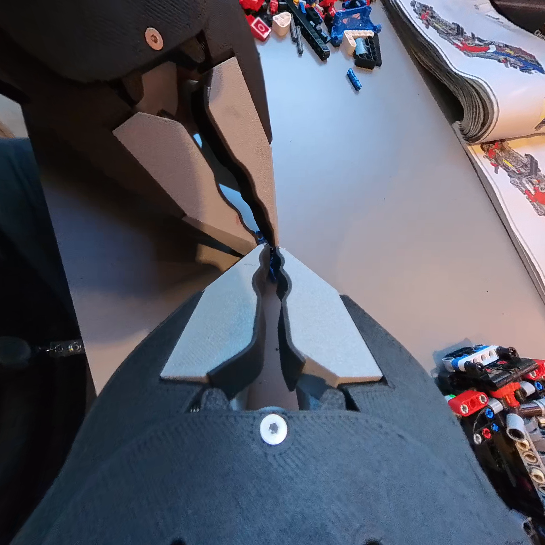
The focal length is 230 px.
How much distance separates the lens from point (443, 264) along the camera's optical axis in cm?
19.8

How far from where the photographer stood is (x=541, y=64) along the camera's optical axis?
24.9cm

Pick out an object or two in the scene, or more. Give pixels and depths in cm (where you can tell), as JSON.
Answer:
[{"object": "plain grey table", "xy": [383, 206], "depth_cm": 20.2}, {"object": "blue peg", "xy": [273, 268]}, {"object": "open instruction booklet", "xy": [486, 73], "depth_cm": 22.7}]

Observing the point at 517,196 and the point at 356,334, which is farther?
the point at 517,196

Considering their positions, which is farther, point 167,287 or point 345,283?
point 345,283

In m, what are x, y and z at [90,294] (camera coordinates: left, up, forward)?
(0.110, -0.013, 0.138)

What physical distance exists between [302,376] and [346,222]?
0.15 meters

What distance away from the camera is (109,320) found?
0.14 metres

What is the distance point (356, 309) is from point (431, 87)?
322 mm

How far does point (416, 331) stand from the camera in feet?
0.57

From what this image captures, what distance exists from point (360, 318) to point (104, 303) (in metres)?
0.14

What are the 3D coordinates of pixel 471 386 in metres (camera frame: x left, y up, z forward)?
(-0.130, -0.074, 0.149)

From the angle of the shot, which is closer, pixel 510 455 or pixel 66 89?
pixel 66 89

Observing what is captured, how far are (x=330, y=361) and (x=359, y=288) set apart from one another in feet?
0.39

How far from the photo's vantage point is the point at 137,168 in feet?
0.30

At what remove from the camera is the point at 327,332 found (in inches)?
3.09

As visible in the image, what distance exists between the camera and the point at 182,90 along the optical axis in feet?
0.36

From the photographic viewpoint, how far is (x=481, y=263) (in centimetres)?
20.6
